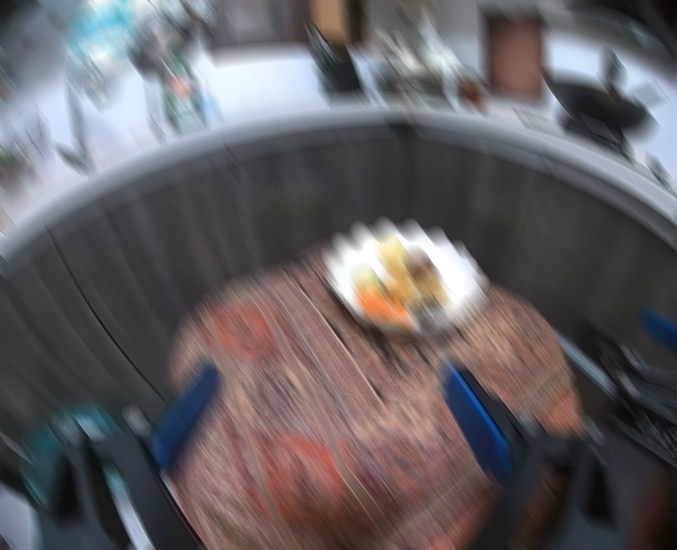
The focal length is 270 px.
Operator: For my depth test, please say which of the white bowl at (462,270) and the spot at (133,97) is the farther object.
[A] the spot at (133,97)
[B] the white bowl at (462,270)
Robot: A
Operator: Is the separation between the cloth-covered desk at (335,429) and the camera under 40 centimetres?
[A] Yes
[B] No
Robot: A
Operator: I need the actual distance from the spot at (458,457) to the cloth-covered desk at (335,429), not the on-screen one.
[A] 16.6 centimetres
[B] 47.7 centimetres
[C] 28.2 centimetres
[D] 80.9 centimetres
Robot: A
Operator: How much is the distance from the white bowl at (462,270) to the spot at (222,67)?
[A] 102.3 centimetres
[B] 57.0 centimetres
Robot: A
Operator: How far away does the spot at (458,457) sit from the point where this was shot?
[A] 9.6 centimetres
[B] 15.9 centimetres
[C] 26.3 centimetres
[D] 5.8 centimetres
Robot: C
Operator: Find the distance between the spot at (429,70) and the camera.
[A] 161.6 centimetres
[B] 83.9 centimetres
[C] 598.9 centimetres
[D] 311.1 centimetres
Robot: B
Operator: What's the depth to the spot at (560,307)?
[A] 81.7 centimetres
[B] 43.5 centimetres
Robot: B
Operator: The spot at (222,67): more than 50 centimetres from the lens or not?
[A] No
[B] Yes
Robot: B
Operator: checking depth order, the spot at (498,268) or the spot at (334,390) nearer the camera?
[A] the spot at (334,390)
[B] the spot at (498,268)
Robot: A
